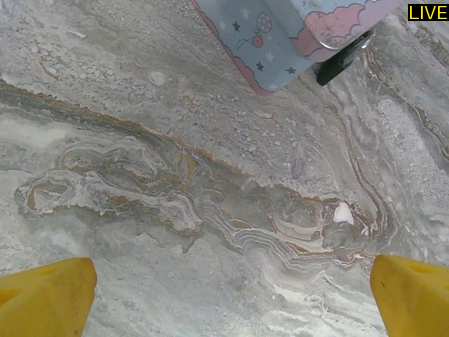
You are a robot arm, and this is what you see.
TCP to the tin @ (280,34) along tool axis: 4.3 inches
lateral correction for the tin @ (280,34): right by 1.1 inches
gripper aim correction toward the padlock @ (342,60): right by 3.4 inches, up by 2.2 inches
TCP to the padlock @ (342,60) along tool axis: 6.4 inches
